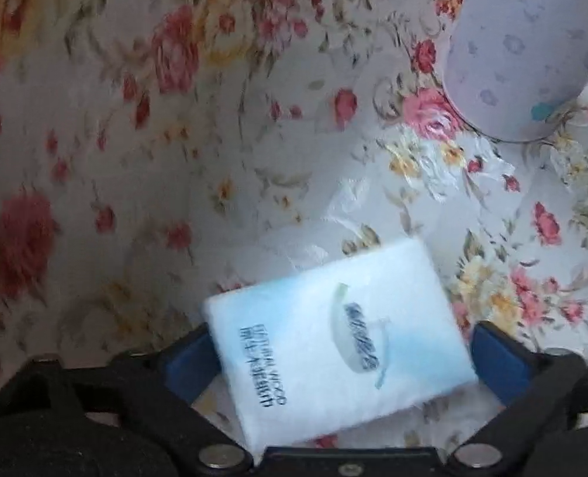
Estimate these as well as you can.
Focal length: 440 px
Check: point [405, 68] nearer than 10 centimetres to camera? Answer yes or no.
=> No.
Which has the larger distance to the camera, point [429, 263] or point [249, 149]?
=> Point [249, 149].
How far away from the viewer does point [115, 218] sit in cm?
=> 12.3 centimetres.
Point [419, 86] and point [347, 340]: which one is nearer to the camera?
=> Point [347, 340].
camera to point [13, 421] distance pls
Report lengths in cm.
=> 6.4 centimetres.
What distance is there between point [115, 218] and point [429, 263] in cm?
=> 9.4 centimetres.
